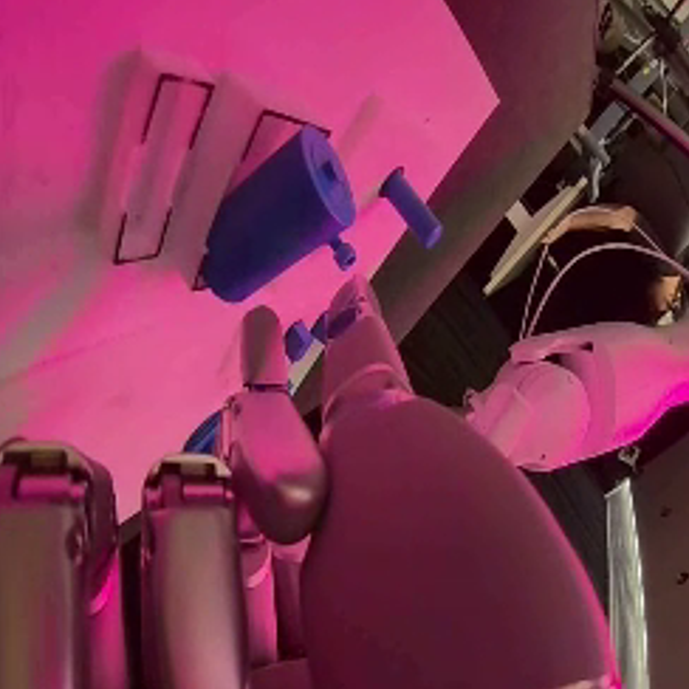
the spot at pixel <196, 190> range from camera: 12.4 cm.
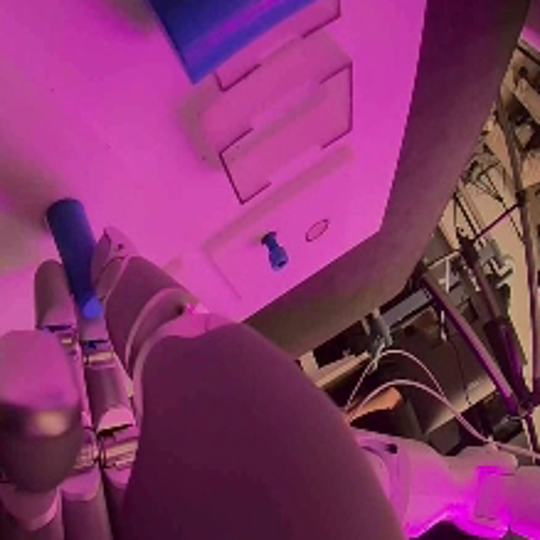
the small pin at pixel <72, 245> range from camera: 11.8 cm.
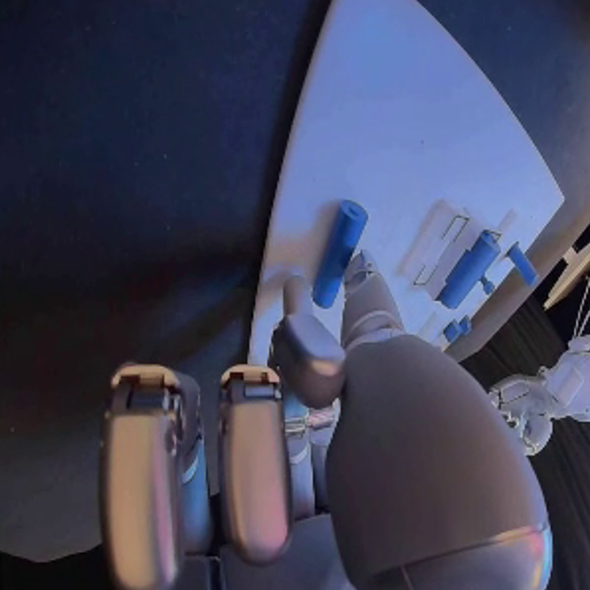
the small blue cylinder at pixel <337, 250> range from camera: 13.0 cm.
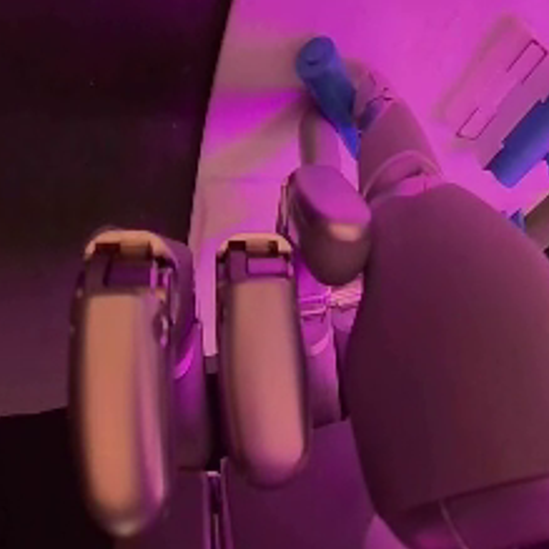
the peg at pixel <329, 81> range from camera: 10.4 cm.
